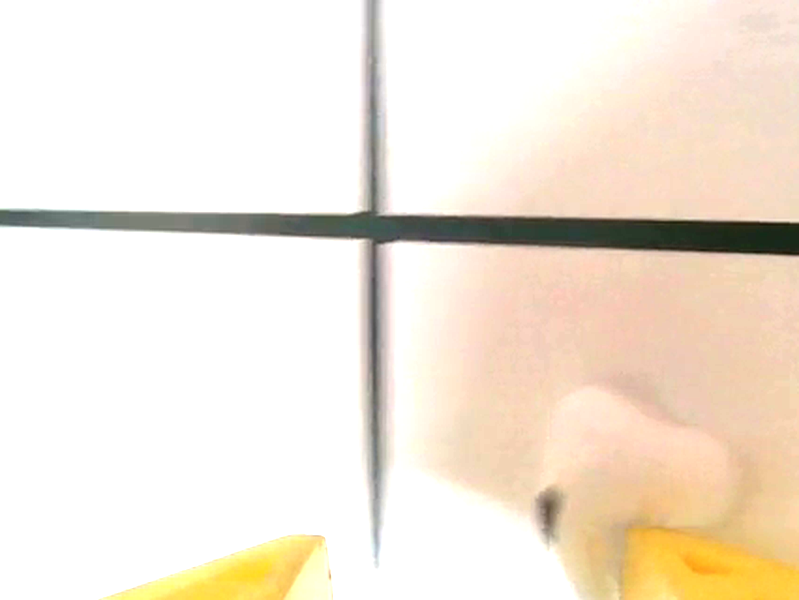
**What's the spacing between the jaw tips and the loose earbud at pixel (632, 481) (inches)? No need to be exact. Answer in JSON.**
{"answer_in": 1}

